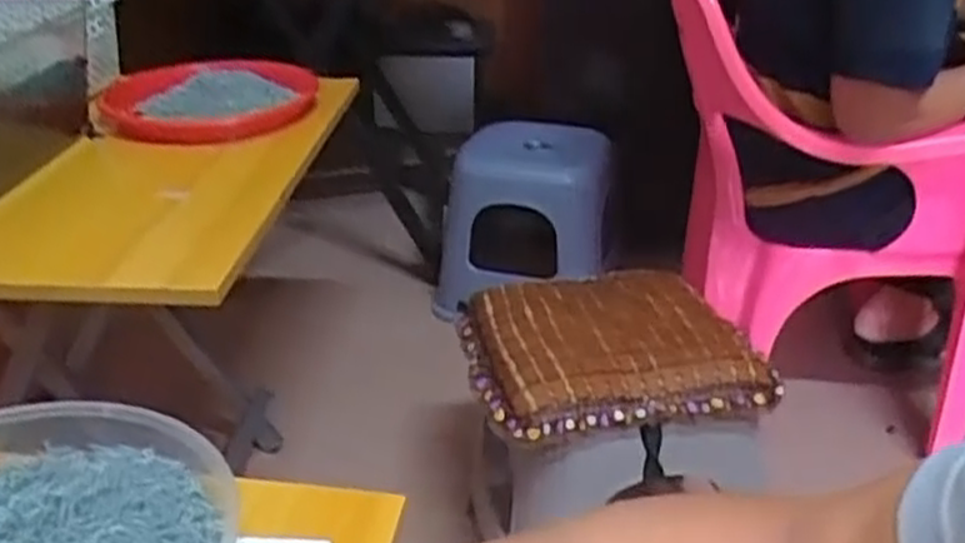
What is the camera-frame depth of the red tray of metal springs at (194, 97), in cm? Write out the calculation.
Edge pixels: (95, 107), (318, 92)
Real span across the line of sight ≈ 27.0 cm
Apparent span = √((318 − 95)² + (107 − 92)²) = 224 px
Focal length ≈ 920 px
Distance = focal length × real span ÷ apparent span = 920 × 27.0 ÷ 224 = 110.9 cm
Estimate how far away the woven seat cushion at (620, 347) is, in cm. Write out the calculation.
Edge pixels: (469, 381), (748, 339)
Real span across the line of sight ≈ 30.8 cm
Apparent span = √((748 − 469)² + (381 − 339)²) = 282 px
Distance = focal length × real span ÷ apparent span = 920 × 30.8 ÷ 282 = 100.5 cm
